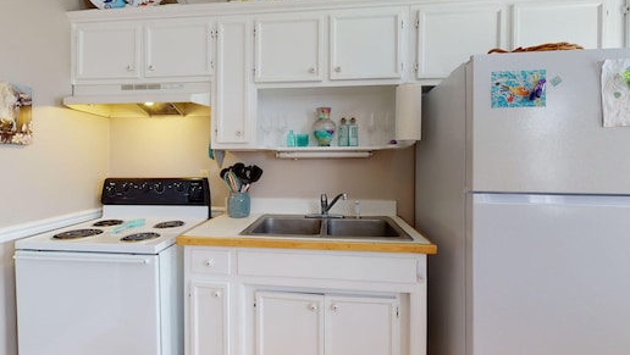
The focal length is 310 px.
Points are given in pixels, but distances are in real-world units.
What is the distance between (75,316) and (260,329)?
908 millimetres

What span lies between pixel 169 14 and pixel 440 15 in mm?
1578

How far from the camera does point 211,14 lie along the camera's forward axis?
5.90ft

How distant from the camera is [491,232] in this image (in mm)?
1251

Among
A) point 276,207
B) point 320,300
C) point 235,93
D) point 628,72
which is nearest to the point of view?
point 628,72

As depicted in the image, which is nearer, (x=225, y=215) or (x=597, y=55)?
(x=597, y=55)

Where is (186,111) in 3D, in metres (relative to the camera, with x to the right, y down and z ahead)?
(-0.89, -0.46, 2.08)

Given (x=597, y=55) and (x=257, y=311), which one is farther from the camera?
(x=257, y=311)

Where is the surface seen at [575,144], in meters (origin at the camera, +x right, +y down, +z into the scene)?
(0.93, -0.12, 1.20)

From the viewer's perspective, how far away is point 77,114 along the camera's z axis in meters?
1.90

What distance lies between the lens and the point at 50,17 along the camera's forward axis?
1674mm

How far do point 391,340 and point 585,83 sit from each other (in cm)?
130

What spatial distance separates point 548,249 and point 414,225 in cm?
94

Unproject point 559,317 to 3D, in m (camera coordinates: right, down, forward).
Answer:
(0.89, 0.51, 1.24)

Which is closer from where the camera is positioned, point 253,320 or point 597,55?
point 597,55

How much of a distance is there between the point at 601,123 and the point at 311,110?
145 cm

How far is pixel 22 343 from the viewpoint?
149 centimetres

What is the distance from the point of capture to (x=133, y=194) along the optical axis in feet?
6.87

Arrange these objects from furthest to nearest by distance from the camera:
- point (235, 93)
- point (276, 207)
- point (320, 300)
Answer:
point (276, 207), point (235, 93), point (320, 300)

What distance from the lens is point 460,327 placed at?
54.3 inches

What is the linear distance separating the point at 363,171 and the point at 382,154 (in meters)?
0.17

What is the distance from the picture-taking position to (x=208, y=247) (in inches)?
60.6

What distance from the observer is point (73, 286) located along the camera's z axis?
1468 millimetres
